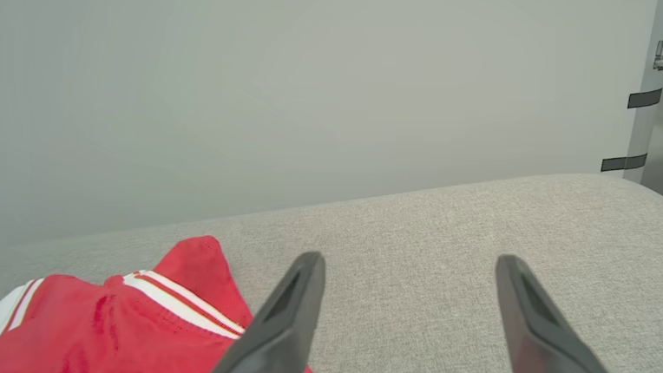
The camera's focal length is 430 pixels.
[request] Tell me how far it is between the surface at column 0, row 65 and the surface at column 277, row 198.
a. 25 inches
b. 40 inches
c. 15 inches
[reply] c.
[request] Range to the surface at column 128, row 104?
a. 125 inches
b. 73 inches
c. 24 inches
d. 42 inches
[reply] c.
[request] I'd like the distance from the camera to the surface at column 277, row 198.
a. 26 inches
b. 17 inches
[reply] a.
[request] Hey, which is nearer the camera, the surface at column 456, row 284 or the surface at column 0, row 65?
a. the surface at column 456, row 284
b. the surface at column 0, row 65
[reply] a.
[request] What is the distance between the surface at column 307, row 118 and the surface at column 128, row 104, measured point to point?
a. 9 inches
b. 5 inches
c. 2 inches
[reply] a.
